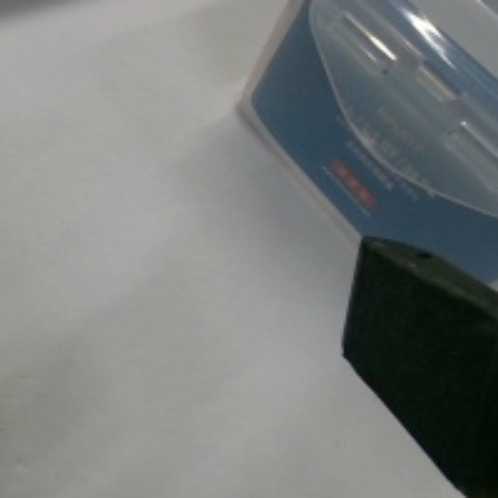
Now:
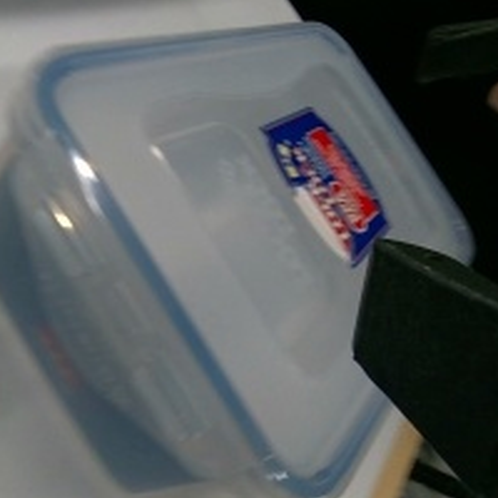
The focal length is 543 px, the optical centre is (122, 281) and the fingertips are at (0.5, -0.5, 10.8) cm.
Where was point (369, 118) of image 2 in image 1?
out of view
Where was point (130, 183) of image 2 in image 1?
out of view
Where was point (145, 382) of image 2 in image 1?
[459, 147]
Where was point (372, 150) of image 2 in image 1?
out of view
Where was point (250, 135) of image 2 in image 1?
out of view
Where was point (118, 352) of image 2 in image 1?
[427, 132]
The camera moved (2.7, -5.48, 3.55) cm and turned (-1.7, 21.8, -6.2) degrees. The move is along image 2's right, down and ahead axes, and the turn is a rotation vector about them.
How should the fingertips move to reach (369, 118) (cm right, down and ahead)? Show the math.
Same point in image 1: out of view, so can't triangulate
Estimated depth: about 22.3 cm
Right of the camera = (x - centre x) * depth / focal length = (369 - 122) * 22.3 / 543 = 10.1 cm
Down from the camera = (y - centre y) * depth / focal length = (118 - 281) * 22.3 / 543 = -6.7 cm
Offset = (right, down, depth) - fingertips = (10.1, -6.7, 22.3) - (0.5, -0.5, 10.8) = (9.6, -6.2, 11.5) cm
Between the fingers? no
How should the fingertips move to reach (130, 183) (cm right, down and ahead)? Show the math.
Same point in image 1: out of view, so can't triangulate
Estimated depth: about 12.0 cm
Right of the camera = (x - centre x) * depth / focal length = (130 - 122) * 12.0 / 543 = 0.2 cm
Down from the camera = (y - centre y) * depth / focal length = (183 - 281) * 12.0 / 543 = -2.2 cm
Offset = (right, down, depth) - fingertips = (0.2, -2.2, 12.0) - (0.5, -0.5, 10.8) = (-0.3, -1.7, 1.2) cm
Between the fingers? no
